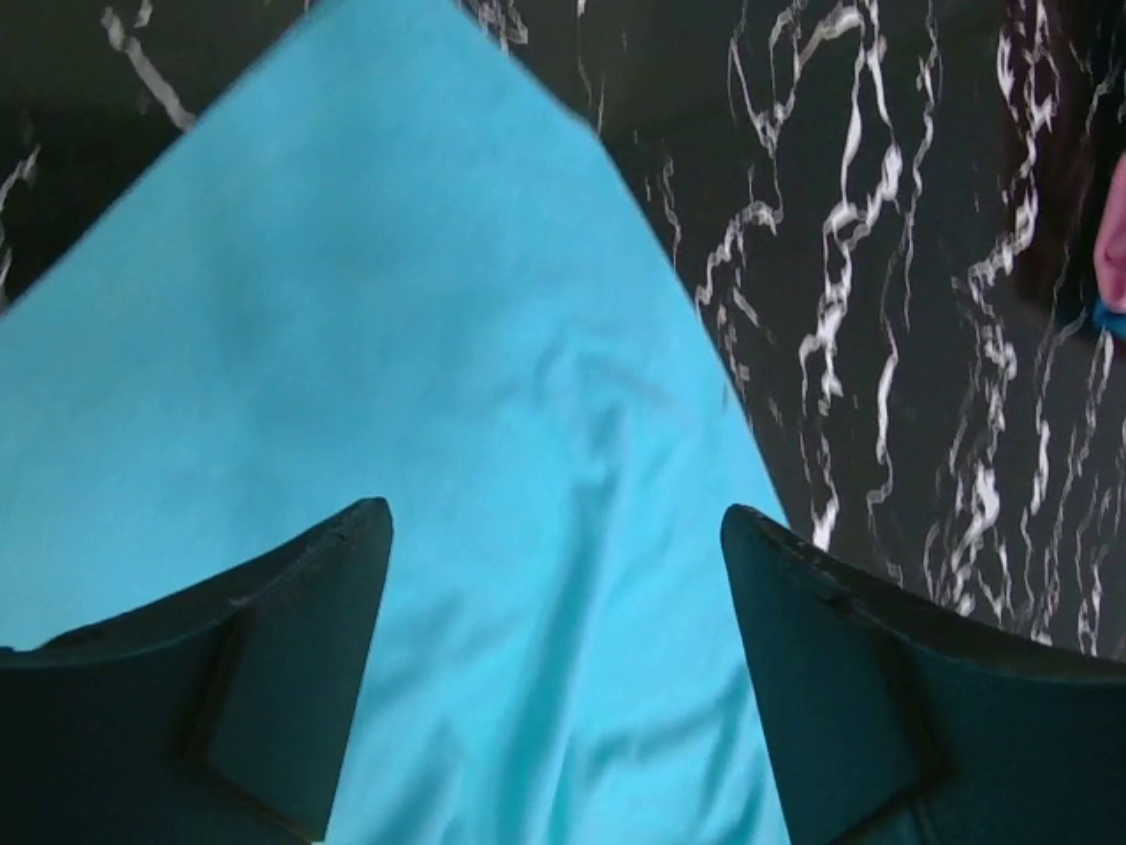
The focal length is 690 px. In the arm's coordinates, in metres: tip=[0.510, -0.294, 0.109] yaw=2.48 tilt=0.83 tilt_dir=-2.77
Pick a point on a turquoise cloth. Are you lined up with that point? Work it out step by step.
Turquoise cloth: pixel (389, 282)
Spot straight below the gripper: (435, 448)
Error right in the picture ~ -0.014 m
Error up in the picture ~ 0.052 m
Picture right, in the arm's axes = (cos(yaw), sin(yaw)) = (cos(2.48), sin(2.48)) = (-0.789, 0.614)
Picture up, in the arm's axes = (-sin(yaw), cos(yaw)) = (-0.614, -0.789)
Move = error right * picture right + error up * picture up = -0.014 * (-0.789, 0.614) + 0.052 * (-0.614, -0.789) = (-0.021, -0.050) m
Target = tip + move = (0.510, -0.294) + (-0.021, -0.050) = (0.489, -0.344) m
Distance to move = sqrt((-0.021)**2 + (-0.050)**2) = 0.054 m
Lined up (within 0.02 m)? 0.054 >= 0.02, so no
